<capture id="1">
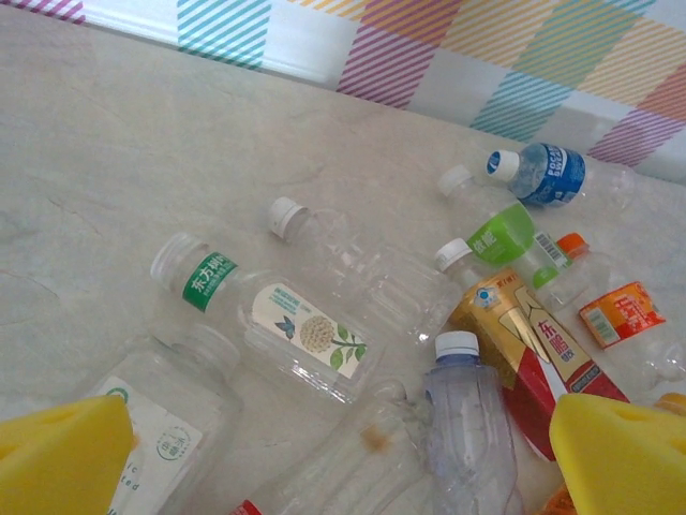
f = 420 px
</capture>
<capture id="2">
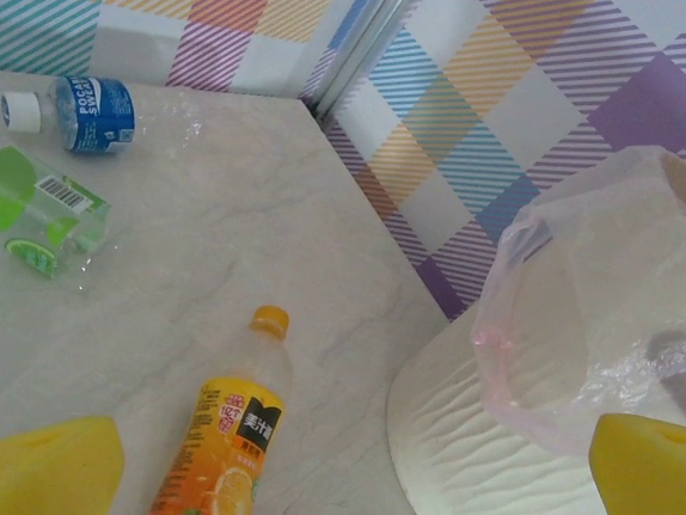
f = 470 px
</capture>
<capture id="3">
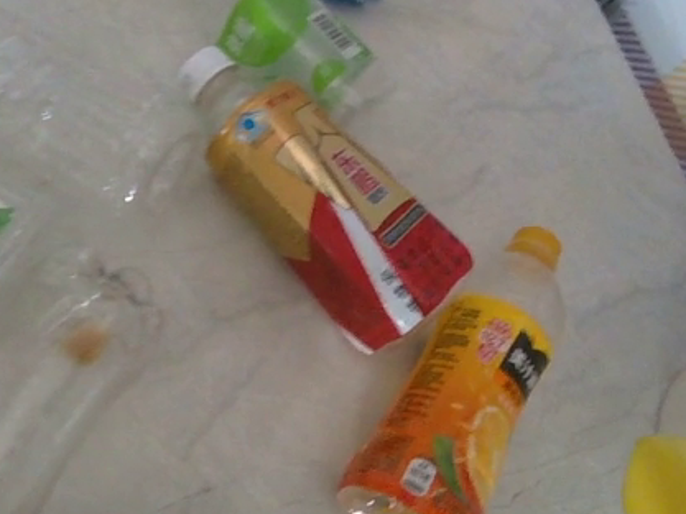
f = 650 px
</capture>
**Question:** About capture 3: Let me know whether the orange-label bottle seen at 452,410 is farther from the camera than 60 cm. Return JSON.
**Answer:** {"value": false}

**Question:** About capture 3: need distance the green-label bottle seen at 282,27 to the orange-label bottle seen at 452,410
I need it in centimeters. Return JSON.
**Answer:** {"value_cm": 22.2}

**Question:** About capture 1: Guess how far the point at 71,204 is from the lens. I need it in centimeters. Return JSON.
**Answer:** {"value_cm": 32.0}

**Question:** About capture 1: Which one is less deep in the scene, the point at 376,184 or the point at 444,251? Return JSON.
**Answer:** {"value": "point at 444,251"}

